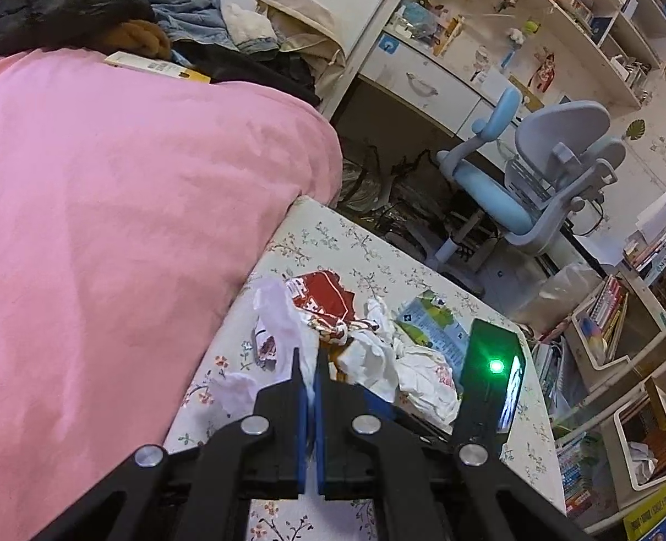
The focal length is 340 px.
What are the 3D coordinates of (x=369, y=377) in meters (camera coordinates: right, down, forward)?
(0.033, 0.095, 0.290)

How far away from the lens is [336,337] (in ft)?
0.885

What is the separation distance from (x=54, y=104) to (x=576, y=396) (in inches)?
54.34

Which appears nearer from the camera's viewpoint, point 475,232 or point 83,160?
point 83,160

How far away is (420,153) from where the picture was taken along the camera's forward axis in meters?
1.609

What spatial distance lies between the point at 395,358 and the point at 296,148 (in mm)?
390

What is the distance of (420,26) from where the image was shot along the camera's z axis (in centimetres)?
109.2

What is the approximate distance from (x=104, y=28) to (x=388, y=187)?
133.3 cm

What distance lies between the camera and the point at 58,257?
0.560 feet

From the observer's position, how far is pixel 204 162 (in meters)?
0.338

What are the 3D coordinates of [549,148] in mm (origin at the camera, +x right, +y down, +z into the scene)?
(601, -336, 752)

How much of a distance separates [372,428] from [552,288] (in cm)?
112.0

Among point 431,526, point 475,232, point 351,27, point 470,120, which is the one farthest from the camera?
point 475,232

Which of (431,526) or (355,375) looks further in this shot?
(355,375)

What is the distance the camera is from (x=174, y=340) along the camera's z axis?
0.223 meters

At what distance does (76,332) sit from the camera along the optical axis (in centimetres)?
15.8

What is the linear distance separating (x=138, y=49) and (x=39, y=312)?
0.692 metres

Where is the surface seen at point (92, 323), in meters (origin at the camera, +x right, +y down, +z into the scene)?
(-0.148, 0.033, 0.170)

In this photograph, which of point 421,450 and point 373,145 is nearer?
point 421,450

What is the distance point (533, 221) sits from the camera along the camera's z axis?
850mm

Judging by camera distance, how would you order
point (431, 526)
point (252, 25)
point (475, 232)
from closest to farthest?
1. point (431, 526)
2. point (252, 25)
3. point (475, 232)

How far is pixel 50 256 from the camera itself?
167 mm

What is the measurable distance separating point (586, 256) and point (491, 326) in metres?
1.111
